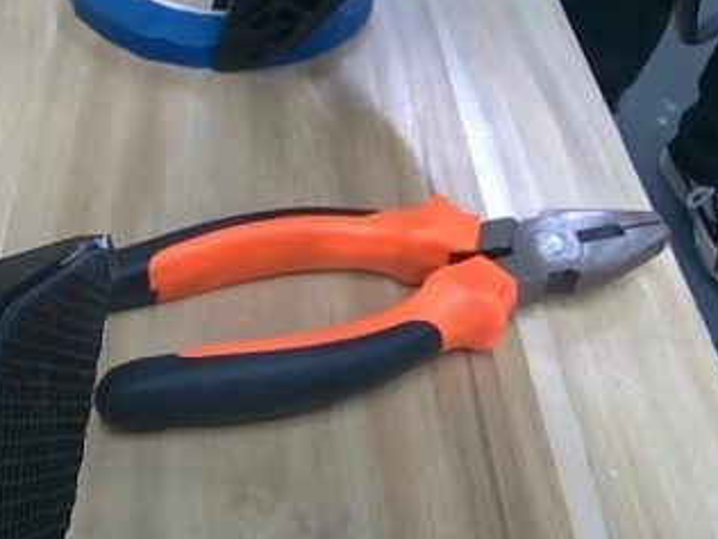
the orange-and-black pliers near (466,303) z-depth: 22.1cm
pixel (1,469) depth from viewpoint: 7.2cm
range to pixel (214,474): 20.3cm
closer: pixel (148,296) or pixel (182,48): Pixel (148,296)
